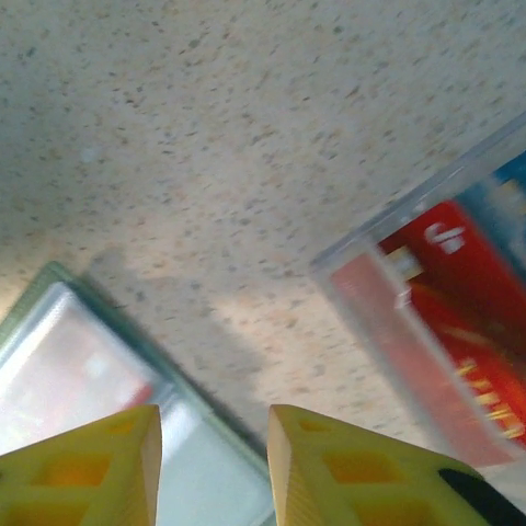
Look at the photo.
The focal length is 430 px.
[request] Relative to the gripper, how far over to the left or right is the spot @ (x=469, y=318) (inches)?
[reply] right: 3.3 inches
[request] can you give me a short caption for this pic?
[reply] yellow gripper above a speckled surface with clear cases
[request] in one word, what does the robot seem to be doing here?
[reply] grasping
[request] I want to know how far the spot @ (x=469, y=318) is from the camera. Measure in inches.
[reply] 5.4 inches
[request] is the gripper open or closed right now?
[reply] the gripper is open, with a gap between its fingers.
